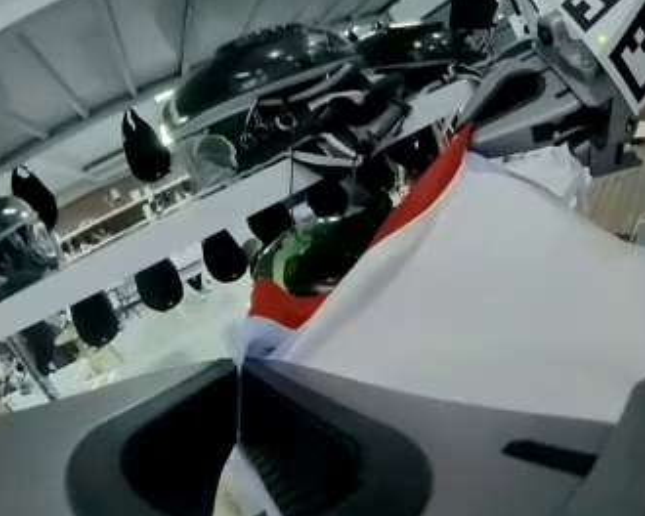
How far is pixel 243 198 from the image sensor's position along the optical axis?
0.396 metres

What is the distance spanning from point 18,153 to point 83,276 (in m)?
0.765

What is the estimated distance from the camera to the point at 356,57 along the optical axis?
422 mm

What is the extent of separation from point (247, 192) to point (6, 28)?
451 mm

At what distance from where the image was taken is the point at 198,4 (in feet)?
1.566

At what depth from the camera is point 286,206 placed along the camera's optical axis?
42.35 inches

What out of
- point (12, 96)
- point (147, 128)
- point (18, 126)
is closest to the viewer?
point (12, 96)

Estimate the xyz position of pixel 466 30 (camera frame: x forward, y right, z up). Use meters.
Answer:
(0.575, 0.370, 0.501)

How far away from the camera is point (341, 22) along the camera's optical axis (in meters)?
1.023

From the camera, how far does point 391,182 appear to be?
1.207 m

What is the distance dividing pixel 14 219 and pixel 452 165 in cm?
75.0

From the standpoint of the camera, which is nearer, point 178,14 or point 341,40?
point 341,40

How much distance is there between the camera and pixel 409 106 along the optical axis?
42.9cm

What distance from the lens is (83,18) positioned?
30.2cm

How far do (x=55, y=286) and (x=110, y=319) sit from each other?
67.4 centimetres

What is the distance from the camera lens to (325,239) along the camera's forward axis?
25.58 inches

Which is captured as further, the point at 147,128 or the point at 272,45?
the point at 147,128

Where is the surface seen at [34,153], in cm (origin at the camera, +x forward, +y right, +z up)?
(60.7, -90.1, 31.8)

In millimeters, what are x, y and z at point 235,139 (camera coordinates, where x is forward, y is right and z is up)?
(469, -144, 205)

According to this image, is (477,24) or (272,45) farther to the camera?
(477,24)

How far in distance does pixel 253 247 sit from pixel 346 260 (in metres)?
0.558

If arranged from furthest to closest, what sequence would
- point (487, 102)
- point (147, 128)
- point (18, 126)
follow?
point (147, 128) > point (18, 126) > point (487, 102)

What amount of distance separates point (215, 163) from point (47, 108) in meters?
0.573
